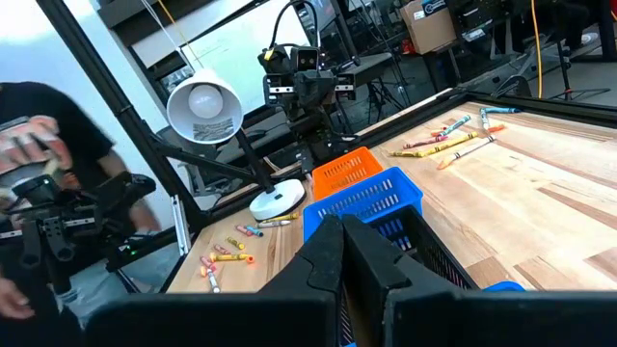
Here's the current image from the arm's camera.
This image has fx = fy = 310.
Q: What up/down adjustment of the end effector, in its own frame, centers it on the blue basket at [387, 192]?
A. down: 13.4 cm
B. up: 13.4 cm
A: A
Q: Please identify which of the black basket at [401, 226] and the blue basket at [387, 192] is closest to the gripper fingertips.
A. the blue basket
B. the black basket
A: B
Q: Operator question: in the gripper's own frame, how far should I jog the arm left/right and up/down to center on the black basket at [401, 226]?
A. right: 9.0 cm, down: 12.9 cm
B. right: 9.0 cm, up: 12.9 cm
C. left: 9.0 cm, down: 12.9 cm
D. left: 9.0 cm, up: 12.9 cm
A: A
